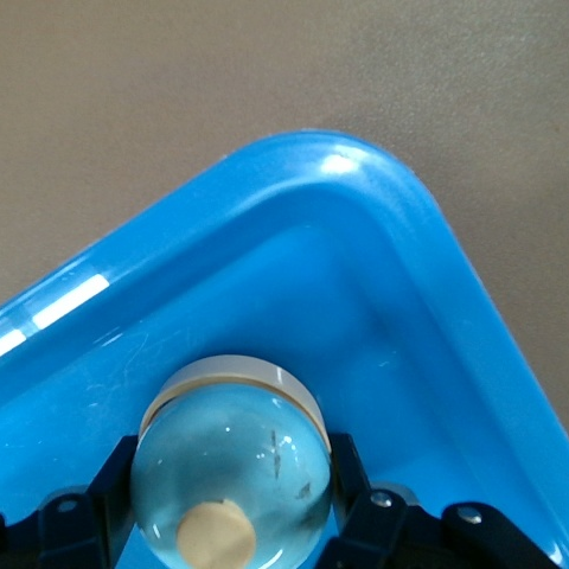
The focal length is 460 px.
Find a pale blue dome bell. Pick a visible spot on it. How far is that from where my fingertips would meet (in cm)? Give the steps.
Where the fingertips would meet: pixel (235, 453), depth ≈ 16.4 cm
Pale blue dome bell: pixel (232, 464), depth ≈ 11.7 cm
Forward = object depth − fingertip depth = 11.7 − 16.4 = -4.7 cm
Right of the fingertips ≈ 0.2 cm
Down from the fingertips ≈ -1.4 cm
Total distance = √(forward² + right² + down²) = √((-4.7)² + 0.2² + (-1.4)²) = 4.9 cm
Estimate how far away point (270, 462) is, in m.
0.118
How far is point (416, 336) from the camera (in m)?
0.135
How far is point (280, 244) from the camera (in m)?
0.145
